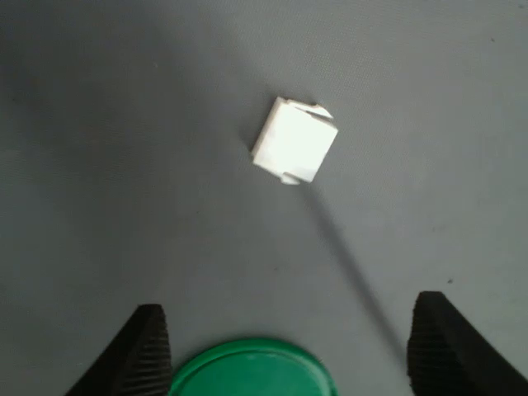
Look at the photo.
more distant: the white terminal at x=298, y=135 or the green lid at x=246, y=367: green lid
